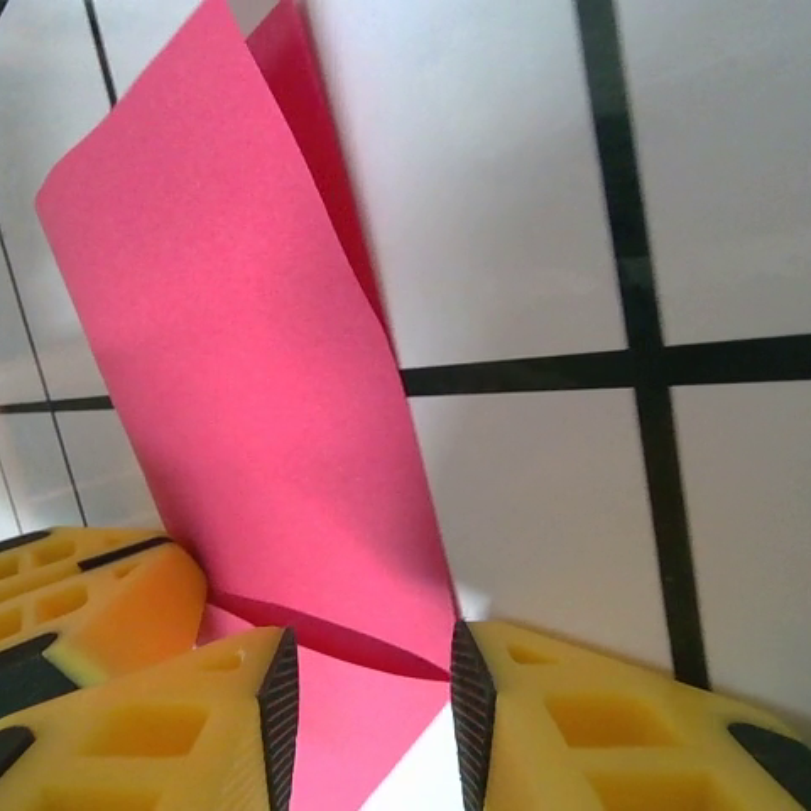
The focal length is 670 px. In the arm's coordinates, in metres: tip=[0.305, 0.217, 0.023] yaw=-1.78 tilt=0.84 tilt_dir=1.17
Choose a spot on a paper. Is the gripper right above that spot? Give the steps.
Paper: at (252, 406)
Where the gripper would land: (437, 620)
Error right in the image: about -0.041 m
Error up in the image: about 0.026 m
Image right, in the arm's axes = (cos(yaw), sin(yaw)) = (cos(-1.78), sin(-1.78)) = (-0.208, -0.978)
Image up, in the arm's axes = (-sin(yaw), cos(yaw)) = (0.978, -0.208)
Move = error right * image right + error up * image up = -0.041 * (-0.208, -0.978) + 0.026 * (0.978, -0.208) = (0.034, 0.035) m
Target = tip + move = (0.305, 0.217) + (0.034, 0.035) = (0.339, 0.252) m
Length of the move = sqrt(0.034^2 + 0.035^2) = 0.049 m
Lined up (within 0.02 m)? 0.049 >= 0.02, so no
